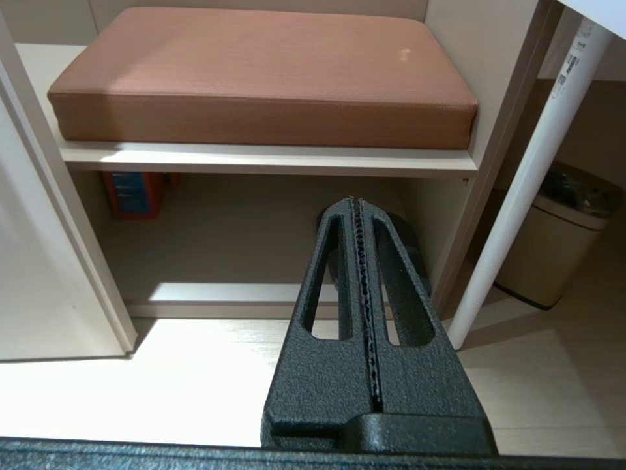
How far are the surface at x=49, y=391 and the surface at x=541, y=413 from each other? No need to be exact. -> about 99 cm
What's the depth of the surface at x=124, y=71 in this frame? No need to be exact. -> about 70 cm
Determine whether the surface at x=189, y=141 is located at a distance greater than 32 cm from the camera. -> yes
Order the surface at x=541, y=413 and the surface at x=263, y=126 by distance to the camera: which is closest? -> the surface at x=263, y=126
